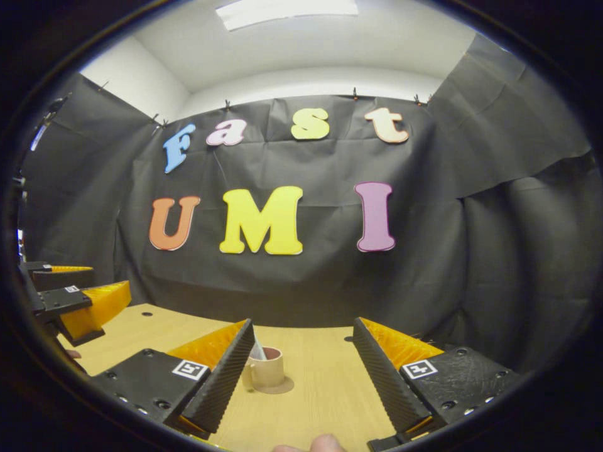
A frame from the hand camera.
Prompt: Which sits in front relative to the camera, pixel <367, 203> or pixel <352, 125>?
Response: pixel <367, 203>

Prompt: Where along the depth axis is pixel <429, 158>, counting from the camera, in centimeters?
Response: ~79.7 cm

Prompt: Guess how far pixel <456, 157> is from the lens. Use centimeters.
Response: ~70.1 cm

